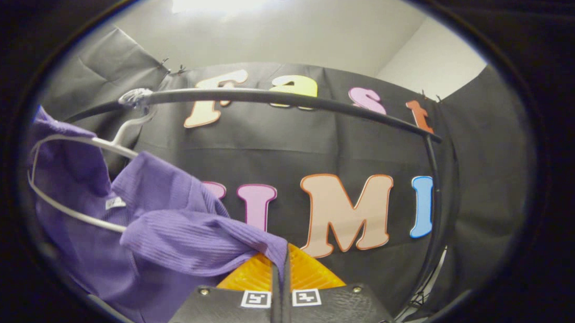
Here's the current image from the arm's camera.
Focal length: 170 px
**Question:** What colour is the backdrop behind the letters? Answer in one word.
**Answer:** Black

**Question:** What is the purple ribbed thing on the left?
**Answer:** It is a purple knit garment on a white hanger.

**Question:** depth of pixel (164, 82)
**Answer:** 0.61 metres from the camera.

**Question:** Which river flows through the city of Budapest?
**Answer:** The Danube

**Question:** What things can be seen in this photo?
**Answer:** There is a purple garment, a white hanger, a dark rail, colourful letters on a black backdrop, and a gripper with orange fingers.

